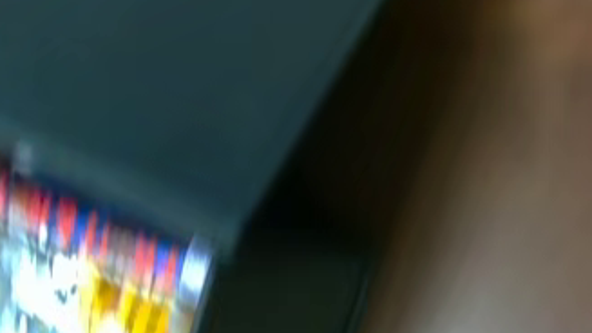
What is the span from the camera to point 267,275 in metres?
0.142

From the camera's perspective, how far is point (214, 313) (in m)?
0.128

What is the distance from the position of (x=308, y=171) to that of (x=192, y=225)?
0.085 m

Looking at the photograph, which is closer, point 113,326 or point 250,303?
point 250,303

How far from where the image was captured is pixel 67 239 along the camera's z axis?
173 mm

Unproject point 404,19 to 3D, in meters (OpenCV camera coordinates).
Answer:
(0.035, -0.048, 0.196)

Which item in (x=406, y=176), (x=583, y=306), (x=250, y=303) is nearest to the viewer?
(x=250, y=303)

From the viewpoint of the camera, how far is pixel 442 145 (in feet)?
0.606

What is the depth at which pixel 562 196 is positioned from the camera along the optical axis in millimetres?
167

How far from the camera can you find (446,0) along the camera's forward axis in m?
0.189

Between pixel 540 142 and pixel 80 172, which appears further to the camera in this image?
pixel 540 142

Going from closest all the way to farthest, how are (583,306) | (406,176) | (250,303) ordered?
(250,303) < (583,306) < (406,176)

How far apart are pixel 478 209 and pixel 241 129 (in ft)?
0.268

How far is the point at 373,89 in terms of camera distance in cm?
19.9

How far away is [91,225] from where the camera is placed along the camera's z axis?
164mm

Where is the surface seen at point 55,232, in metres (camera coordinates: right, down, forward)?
(-0.075, 0.021, 0.176)

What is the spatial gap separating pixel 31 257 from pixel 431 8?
158mm

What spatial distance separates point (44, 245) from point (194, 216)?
8.6cm

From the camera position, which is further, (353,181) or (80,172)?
(353,181)

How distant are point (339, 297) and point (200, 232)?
0.230 ft

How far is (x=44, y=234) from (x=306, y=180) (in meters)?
0.090

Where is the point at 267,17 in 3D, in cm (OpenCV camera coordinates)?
(-0.8, -3.8, 15.2)

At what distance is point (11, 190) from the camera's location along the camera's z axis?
187mm
